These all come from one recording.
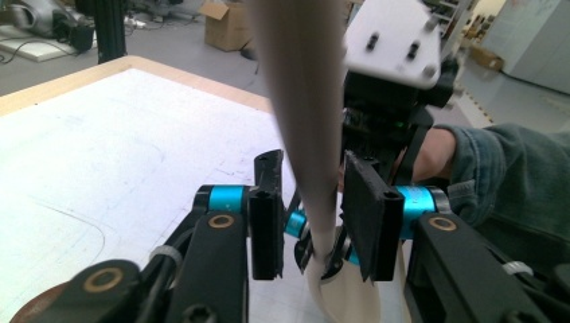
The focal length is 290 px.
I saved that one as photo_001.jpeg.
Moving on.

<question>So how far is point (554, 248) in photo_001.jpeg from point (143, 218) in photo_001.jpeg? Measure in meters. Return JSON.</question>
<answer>{"value_m": 0.404}</answer>
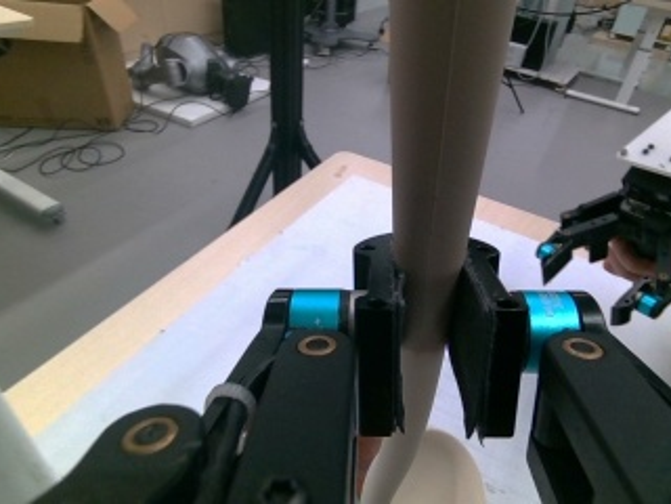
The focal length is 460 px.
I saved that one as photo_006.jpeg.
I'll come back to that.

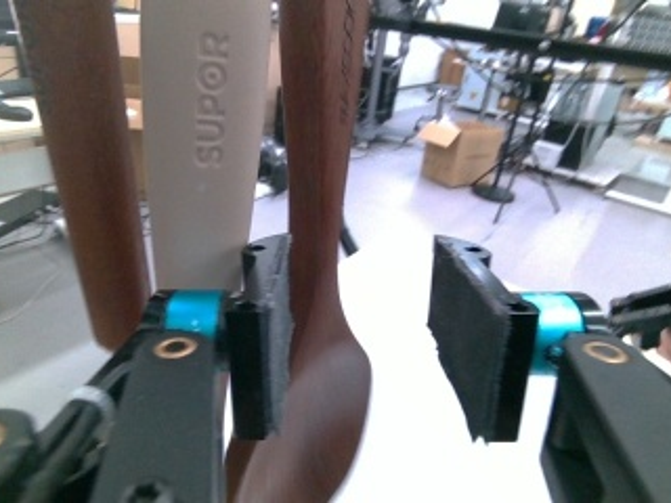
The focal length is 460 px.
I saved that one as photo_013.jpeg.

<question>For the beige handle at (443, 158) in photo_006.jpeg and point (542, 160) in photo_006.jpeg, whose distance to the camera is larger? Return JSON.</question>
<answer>{"value": "point (542, 160) in photo_006.jpeg"}</answer>
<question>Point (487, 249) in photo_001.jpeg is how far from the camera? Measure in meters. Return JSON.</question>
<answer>{"value_m": 0.061}</answer>
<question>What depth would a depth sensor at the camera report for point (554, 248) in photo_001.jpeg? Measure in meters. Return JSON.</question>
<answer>{"value_m": 0.282}</answer>
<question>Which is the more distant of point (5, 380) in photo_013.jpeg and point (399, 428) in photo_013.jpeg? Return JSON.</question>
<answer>{"value": "point (5, 380) in photo_013.jpeg"}</answer>
